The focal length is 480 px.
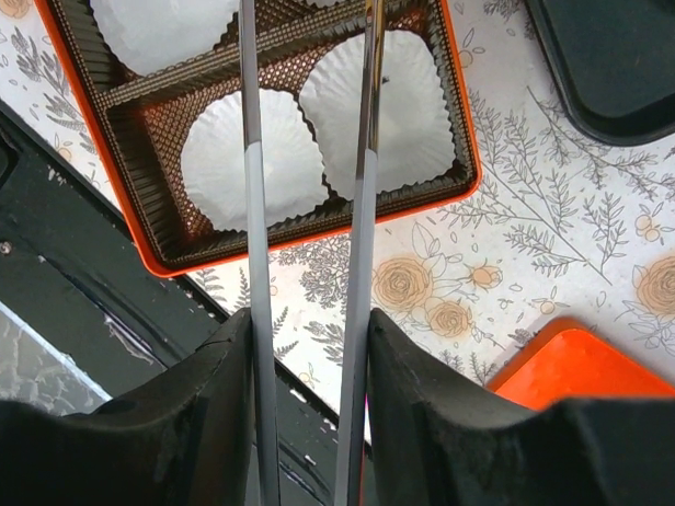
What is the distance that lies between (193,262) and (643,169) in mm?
276

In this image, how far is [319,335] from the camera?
0.34m

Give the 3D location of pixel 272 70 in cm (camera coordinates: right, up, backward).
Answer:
(-3.9, 11.0, -28.3)

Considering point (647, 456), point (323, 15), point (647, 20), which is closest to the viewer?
point (647, 456)

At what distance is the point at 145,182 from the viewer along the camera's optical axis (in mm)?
287

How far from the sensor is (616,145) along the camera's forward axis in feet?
0.87

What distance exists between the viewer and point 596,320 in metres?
0.32

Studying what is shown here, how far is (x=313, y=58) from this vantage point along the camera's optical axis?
280 millimetres

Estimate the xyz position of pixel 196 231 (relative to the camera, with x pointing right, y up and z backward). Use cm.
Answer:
(-9.6, 1.4, -31.7)

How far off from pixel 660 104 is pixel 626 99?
18 millimetres

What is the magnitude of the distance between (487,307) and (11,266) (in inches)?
13.91

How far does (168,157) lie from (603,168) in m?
0.27

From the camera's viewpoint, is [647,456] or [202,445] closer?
[647,456]

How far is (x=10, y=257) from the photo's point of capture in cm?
34.7

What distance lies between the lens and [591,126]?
0.27 m

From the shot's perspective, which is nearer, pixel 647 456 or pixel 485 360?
pixel 647 456

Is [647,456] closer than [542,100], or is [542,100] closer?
[647,456]

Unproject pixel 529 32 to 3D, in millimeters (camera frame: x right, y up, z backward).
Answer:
(109, 126, -275)

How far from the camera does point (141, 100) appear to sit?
274 mm

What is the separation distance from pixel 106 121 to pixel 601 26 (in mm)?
284

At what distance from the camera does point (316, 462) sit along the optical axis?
0.38 m

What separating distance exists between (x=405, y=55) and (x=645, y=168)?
0.523 feet

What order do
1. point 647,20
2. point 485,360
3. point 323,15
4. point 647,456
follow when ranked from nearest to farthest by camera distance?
point 647,456, point 323,15, point 647,20, point 485,360
